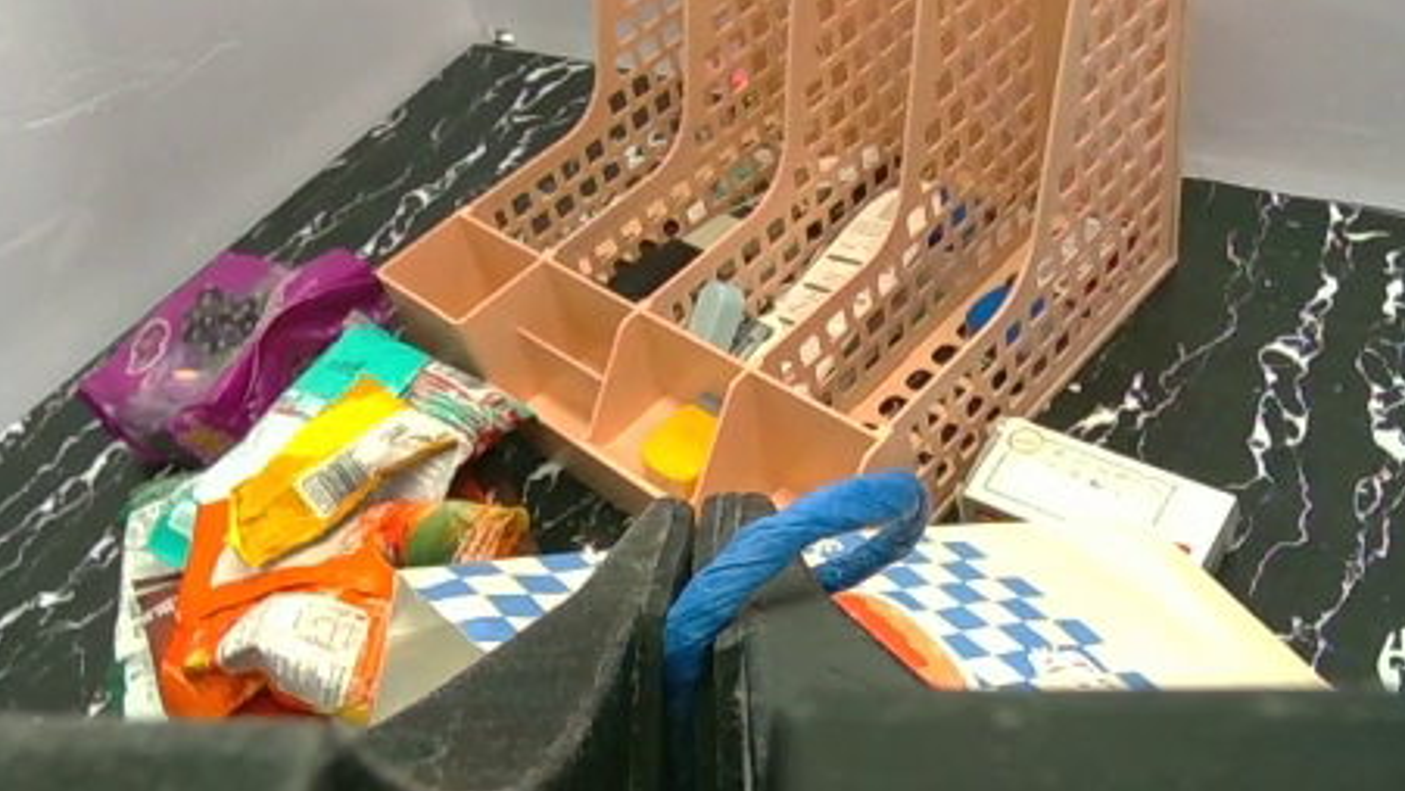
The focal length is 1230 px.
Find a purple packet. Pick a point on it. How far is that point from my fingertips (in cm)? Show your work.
Where the fingertips would meet: pixel (701, 517), depth ≈ 14.9 cm
Purple packet: pixel (216, 353), depth ≈ 69.9 cm
Forward = object depth − fingertip depth = 69.9 − 14.9 = 55.0 cm
Right of the fingertips ≈ -30.8 cm
Down from the fingertips ≈ -3.2 cm
Total distance = √(forward² + right² + down²) = √(55.0² + (-30.8)² + (-3.2)²) = 63.1 cm
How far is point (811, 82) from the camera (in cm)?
65.6
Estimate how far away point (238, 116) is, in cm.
91.9
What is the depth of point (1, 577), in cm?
70.7
